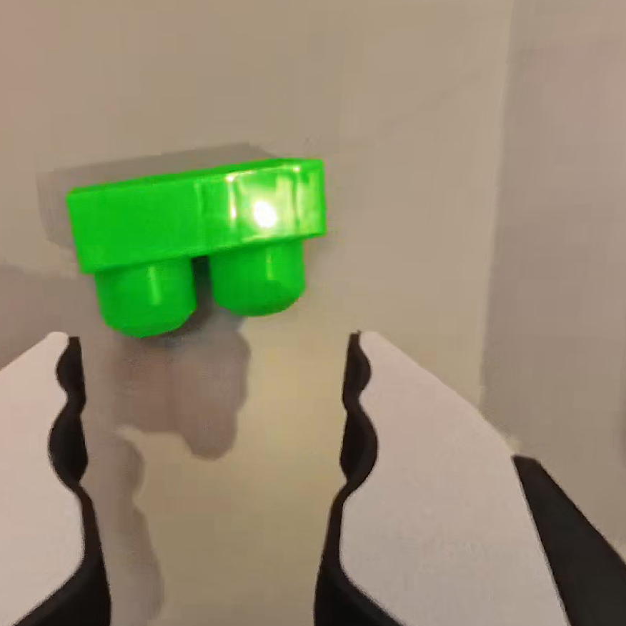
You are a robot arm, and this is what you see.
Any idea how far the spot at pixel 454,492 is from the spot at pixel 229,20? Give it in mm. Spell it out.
one hundred forty-four millimetres
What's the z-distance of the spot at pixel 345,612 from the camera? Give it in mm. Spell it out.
sixty-nine millimetres
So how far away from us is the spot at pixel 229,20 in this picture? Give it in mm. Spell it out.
one hundred seventy-one millimetres
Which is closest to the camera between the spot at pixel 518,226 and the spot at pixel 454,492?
the spot at pixel 454,492
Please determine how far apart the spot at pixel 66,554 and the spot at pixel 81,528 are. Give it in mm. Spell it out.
five millimetres
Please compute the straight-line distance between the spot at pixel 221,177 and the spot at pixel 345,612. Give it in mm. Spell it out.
one hundred four millimetres
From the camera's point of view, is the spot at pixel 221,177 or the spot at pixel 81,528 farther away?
the spot at pixel 221,177
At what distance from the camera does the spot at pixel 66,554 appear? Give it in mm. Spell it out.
sixty-six millimetres
